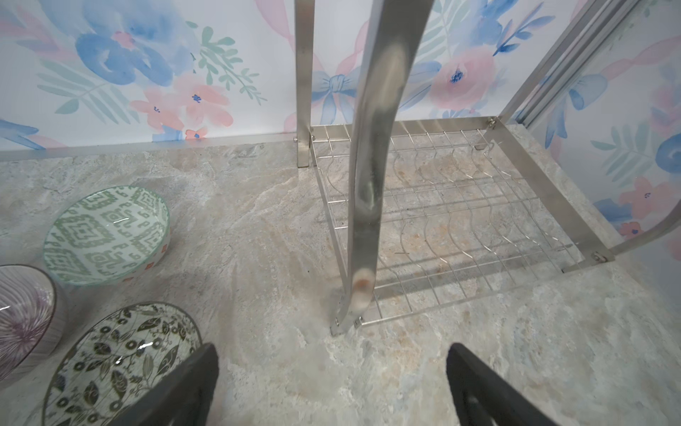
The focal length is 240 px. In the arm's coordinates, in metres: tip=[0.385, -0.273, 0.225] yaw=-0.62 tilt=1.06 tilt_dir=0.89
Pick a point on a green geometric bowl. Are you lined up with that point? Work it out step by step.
Green geometric bowl: pixel (107, 240)
Where the gripper would land if lowered straight down: (312, 378)
Error right in the image ≈ -0.268 m
Error up in the image ≈ 0.139 m
Image right, in the arm's axes = (cos(yaw), sin(yaw)) = (cos(-0.62), sin(-0.62)) = (0.814, -0.581)
Image up, in the arm's axes = (-sin(yaw), cos(yaw)) = (0.581, 0.814)
Move = error right × image right + error up × image up = -0.268 × (0.814, -0.581) + 0.139 × (0.581, 0.814) = (-0.137, 0.269) m
Goal = tip + move = (0.385, -0.273) + (-0.137, 0.269) = (0.248, -0.004) m
Distance to move = √((-0.137)² + 0.269²) = 0.302 m
Lined up (within 0.02 m)? 0.302 ≥ 0.02, so no
